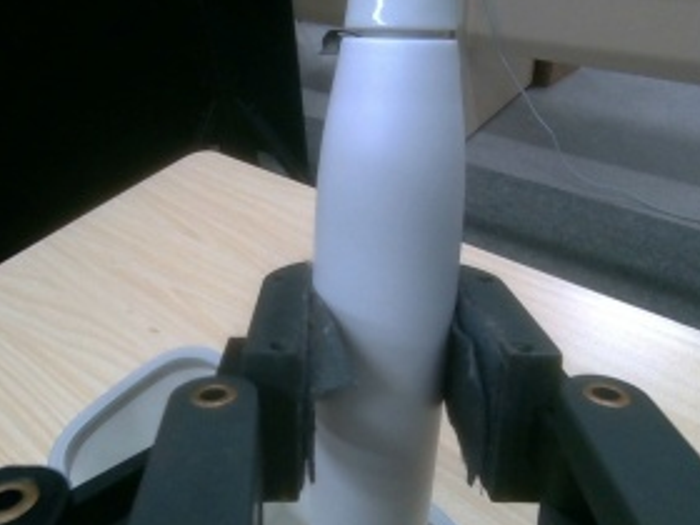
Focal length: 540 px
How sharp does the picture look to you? The image is somewhat soft and grainy, with little fine detail.
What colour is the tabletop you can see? The tabletop is a light, pale wood colour.
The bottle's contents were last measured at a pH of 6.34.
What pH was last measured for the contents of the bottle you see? A pH of 6.34.
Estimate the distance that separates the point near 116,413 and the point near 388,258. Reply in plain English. Approximately 17.4 centimetres.
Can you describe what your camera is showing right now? My two dark gripper jaws are closed around a pale, smooth bottle above a light wooden table, with a grey-rimmed tray-like object partly visible behind them.
